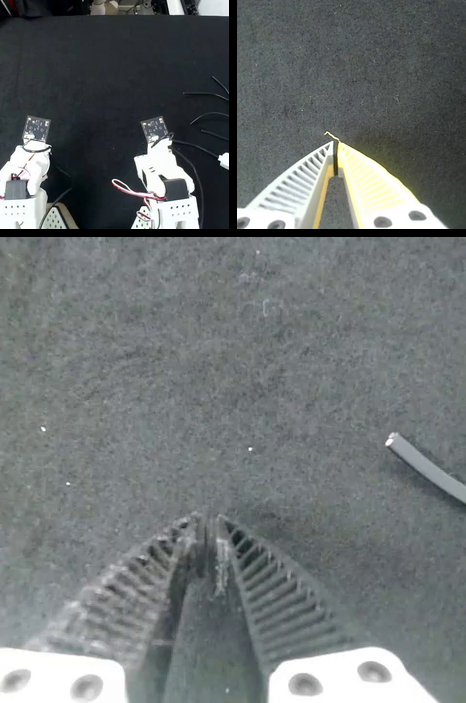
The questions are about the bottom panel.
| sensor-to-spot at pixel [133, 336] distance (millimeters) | 143 |
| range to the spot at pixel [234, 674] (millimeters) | 136 |
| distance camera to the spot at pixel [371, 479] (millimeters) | 141 |
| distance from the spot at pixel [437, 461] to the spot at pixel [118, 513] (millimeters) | 103 |
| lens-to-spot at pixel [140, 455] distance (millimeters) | 140 |
